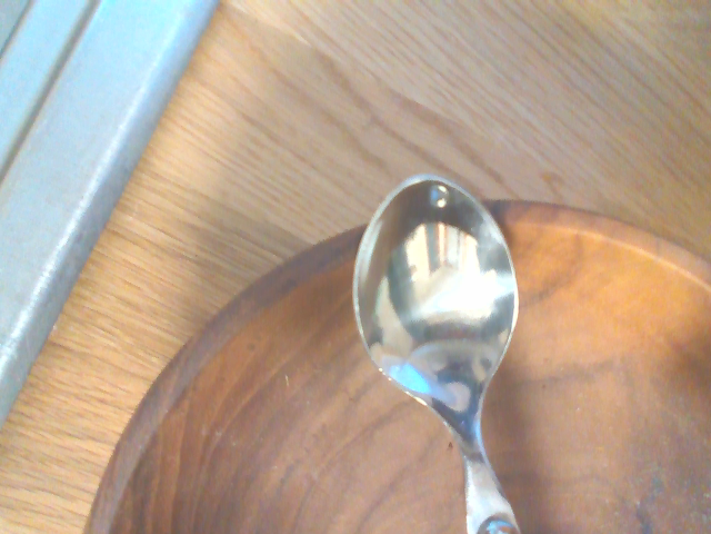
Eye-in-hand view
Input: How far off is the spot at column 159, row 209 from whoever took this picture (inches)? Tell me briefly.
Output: 7.2 inches.
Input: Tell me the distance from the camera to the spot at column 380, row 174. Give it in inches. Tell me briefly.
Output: Depth: 7.5 inches.
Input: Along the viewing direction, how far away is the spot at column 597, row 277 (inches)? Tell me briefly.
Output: Estimated at 6.3 inches.
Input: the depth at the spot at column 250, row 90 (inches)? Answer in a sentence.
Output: The depth is 7.3 inches.
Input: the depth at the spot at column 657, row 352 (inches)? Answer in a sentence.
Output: The spot at column 657, row 352 sits about 6.8 inches away.
